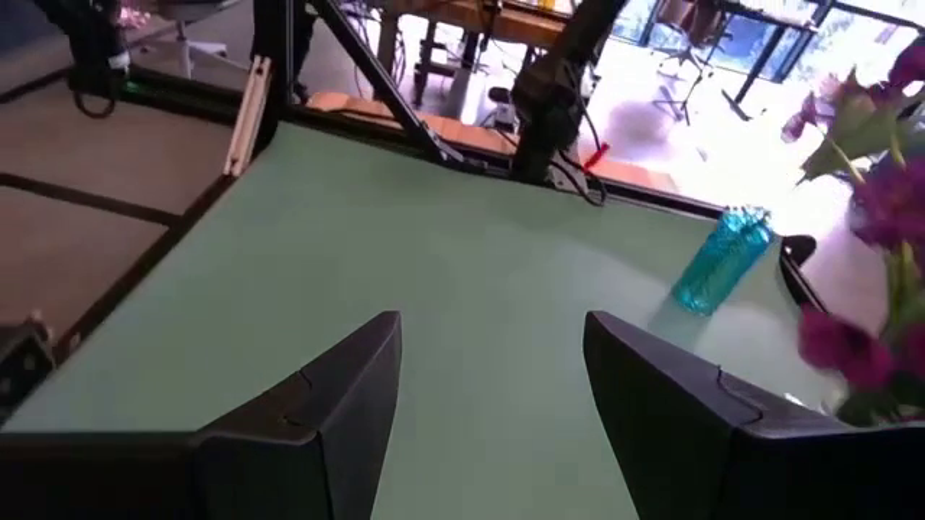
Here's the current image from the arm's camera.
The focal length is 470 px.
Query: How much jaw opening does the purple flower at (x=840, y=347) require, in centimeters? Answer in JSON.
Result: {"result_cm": 1.9}
